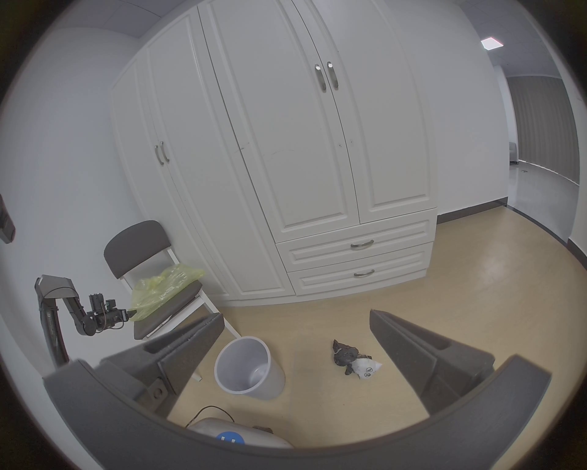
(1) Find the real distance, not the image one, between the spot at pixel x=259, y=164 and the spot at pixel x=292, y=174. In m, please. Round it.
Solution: 0.14 meters.
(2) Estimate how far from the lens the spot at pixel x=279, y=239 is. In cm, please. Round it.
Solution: 74 centimeters.
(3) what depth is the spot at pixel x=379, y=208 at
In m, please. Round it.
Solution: 0.62 meters.
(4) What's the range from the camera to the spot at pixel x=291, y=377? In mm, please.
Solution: 552 millimeters.
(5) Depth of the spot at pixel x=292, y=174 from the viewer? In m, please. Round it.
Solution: 0.60 meters.
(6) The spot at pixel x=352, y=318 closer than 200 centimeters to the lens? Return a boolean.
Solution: True
